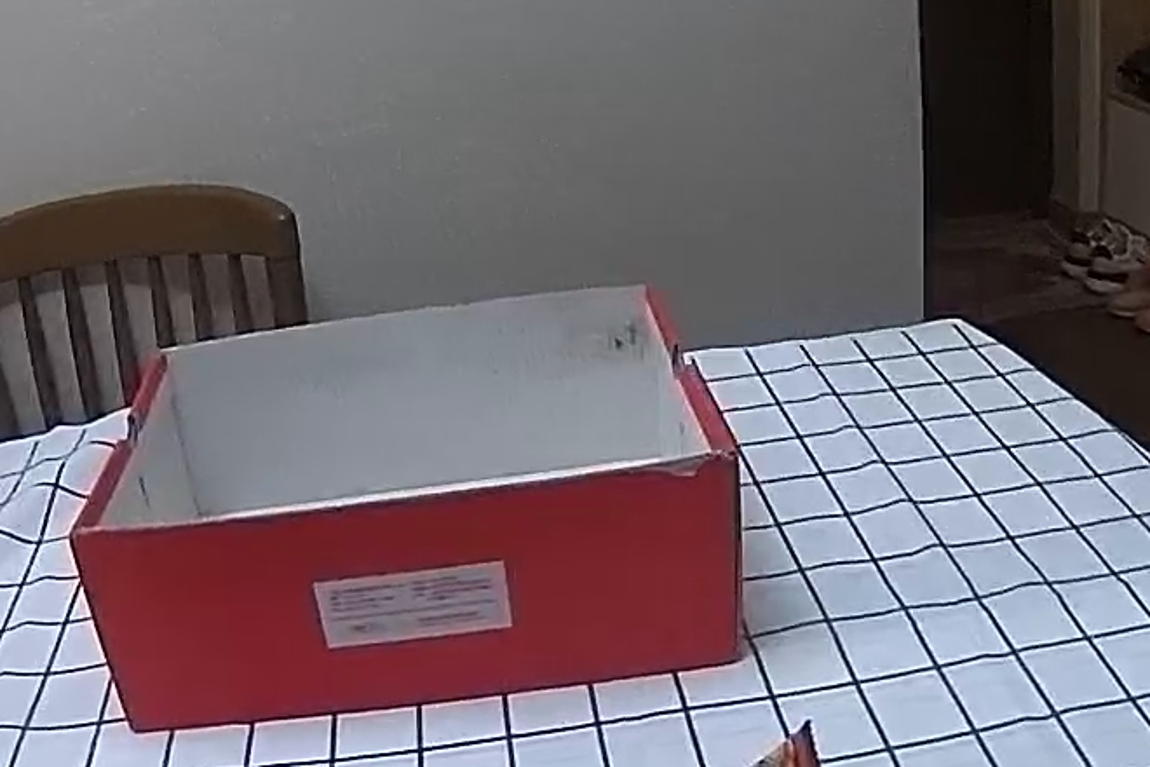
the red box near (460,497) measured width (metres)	0.274
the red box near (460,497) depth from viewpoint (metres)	0.513
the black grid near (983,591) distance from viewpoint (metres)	0.595
